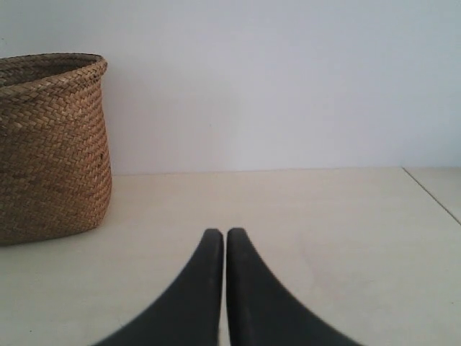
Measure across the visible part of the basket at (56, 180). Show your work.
Physical span: about 30.4 cm
Edges: (55, 53), (55, 237)
Span in pixels = 237 - 53 = 184 px
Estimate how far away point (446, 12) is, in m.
0.580
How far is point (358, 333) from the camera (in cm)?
37.2
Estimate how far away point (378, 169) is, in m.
0.694
